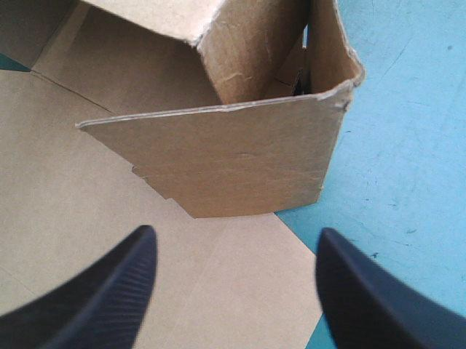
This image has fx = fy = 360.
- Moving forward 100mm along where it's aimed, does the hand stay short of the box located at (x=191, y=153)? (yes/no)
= No
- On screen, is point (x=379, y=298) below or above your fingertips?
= Below
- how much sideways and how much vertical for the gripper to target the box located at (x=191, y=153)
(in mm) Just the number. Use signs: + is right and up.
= (-20, 15)
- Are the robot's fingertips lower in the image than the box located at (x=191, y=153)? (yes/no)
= Yes
